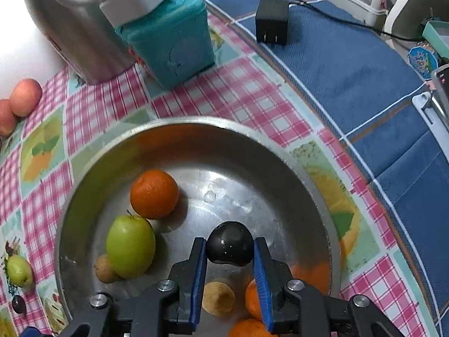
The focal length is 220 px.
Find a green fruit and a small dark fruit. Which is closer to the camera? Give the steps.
Green fruit: at (131, 242), depth ≈ 14.3 cm
Small dark fruit: at (231, 242), depth ≈ 11.1 cm
Depths: 11.1 < 14.3
Closer to the camera: small dark fruit
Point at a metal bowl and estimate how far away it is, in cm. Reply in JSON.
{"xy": [231, 173], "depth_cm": 18.1}
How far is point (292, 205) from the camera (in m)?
0.154
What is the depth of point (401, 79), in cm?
19.1
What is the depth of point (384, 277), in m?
0.140
